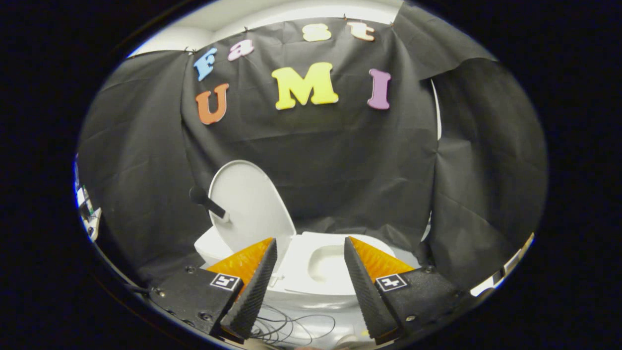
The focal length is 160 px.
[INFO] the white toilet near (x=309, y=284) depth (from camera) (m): 0.386
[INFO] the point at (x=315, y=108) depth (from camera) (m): 0.968
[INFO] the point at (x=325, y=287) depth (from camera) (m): 0.368
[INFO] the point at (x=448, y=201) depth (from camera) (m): 0.652
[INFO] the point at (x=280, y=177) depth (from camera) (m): 1.171
